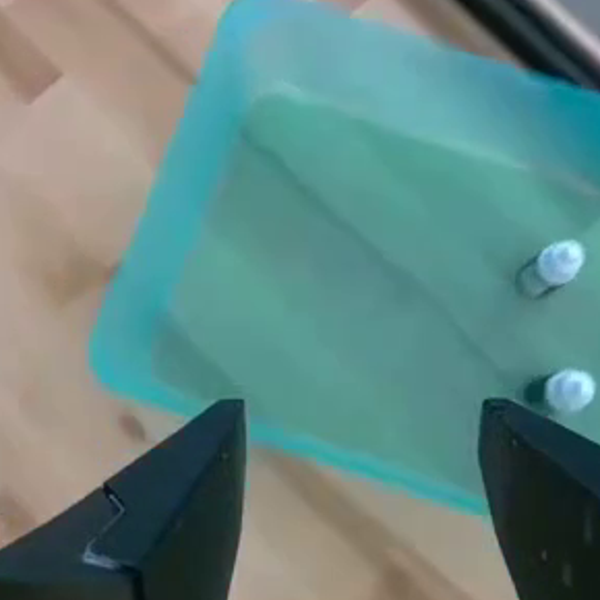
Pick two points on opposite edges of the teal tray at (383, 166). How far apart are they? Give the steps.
True size ≈ 19.4 cm
Edges: (387, 483), (521, 71)
Size in pixels = √((521 − 387)² + (483 − 71)²) = 433 px
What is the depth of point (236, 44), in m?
0.30
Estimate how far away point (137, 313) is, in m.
0.30
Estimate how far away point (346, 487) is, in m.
0.32
